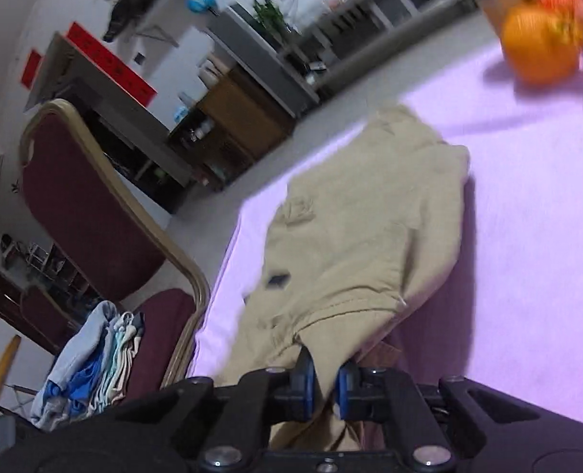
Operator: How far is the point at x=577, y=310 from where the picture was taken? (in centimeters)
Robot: Roughly 16.3 cm.
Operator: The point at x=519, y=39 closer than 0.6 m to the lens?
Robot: Yes.
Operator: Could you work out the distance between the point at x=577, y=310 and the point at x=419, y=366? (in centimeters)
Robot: ~11.6 cm
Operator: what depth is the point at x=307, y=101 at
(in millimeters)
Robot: I'd say 2367 mm.
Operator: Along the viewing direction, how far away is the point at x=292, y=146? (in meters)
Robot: I'd estimate 2.199 m.
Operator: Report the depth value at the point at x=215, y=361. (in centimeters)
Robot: It's 43.4 cm away.
